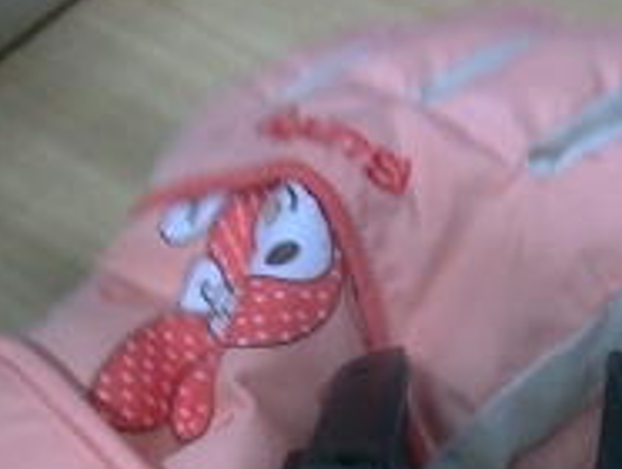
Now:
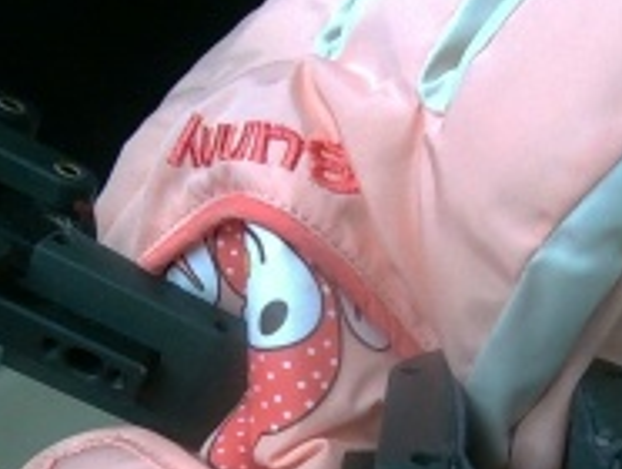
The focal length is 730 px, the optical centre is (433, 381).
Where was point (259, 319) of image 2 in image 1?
moved
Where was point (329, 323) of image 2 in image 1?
moved
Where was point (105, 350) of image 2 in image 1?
moved
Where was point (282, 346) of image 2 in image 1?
moved
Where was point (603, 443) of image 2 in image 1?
on the gripper
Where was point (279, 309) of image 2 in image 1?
moved
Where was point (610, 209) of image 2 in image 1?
moved
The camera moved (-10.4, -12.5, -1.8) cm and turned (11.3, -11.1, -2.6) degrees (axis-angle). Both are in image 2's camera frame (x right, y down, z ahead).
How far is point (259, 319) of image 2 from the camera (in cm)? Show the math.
Same point in image 1: it moved, so can't triangulate
Depth by eye ≈ 10.9 cm
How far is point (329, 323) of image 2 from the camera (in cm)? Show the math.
Same point in image 1: it moved, so can't triangulate
Depth by eye ≈ 10.1 cm
